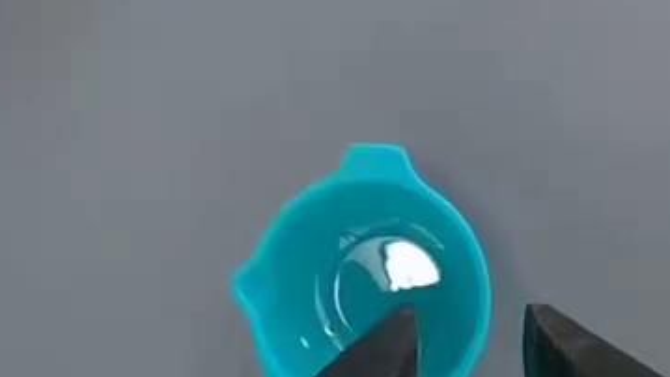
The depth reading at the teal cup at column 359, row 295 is 7 inches.
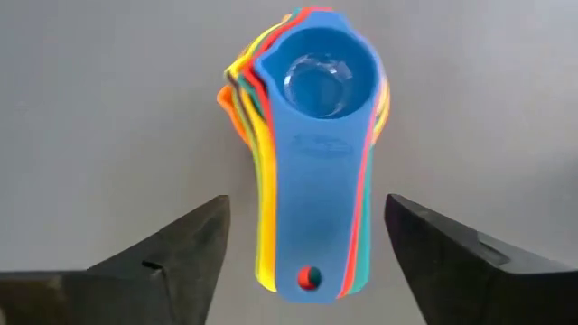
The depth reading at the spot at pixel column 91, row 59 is 10 inches.
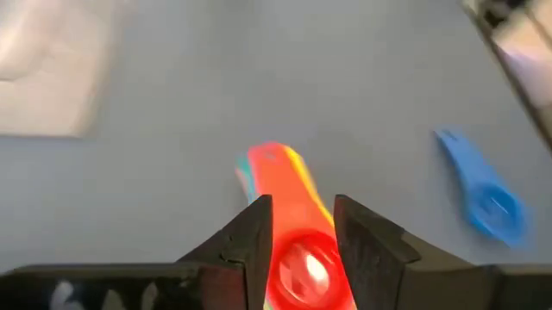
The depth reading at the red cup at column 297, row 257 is 7 inches.
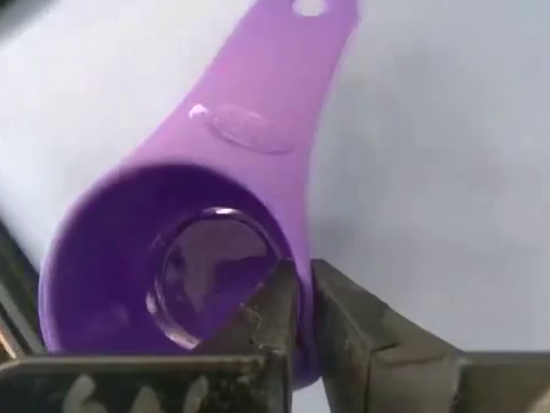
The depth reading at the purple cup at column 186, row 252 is 5 inches.
